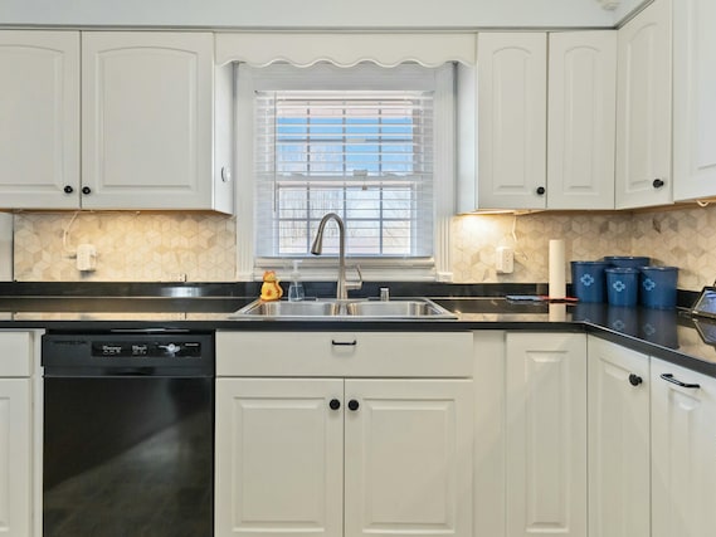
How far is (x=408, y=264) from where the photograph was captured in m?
2.47

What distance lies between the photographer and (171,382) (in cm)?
170

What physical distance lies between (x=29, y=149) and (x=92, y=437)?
119 cm

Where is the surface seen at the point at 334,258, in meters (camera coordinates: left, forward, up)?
(0.12, 2.48, 0.05)

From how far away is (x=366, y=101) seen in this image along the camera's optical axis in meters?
2.48

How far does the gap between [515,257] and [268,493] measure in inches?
60.6

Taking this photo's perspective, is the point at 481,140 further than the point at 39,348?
Yes

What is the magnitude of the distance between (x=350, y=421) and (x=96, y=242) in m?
1.52

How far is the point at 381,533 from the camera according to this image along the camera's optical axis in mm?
1757

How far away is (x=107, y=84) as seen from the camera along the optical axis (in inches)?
80.0

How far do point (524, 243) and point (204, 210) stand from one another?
1.50 metres

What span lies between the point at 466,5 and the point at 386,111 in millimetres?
581

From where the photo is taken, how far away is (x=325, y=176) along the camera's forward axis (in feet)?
8.13

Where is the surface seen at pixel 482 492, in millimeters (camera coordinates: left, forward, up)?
(-432, 1768, -779)

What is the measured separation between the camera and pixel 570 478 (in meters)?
1.76

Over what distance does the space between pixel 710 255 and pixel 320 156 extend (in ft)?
5.58

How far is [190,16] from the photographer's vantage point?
2.05 m

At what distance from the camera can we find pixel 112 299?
227cm

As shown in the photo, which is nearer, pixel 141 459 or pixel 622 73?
pixel 141 459

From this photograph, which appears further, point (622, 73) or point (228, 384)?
point (622, 73)

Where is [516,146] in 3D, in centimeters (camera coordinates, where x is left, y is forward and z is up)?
(-66, 211, 51)
